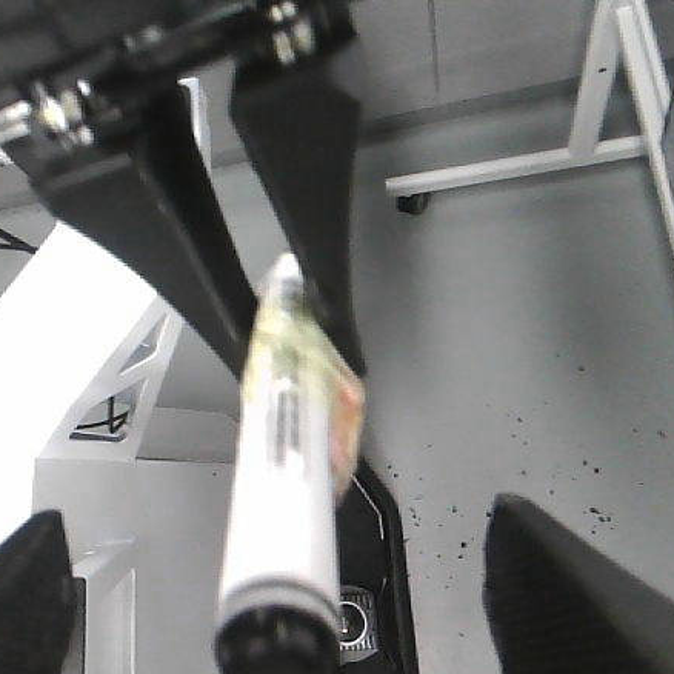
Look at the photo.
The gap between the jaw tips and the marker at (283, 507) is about 25 mm.
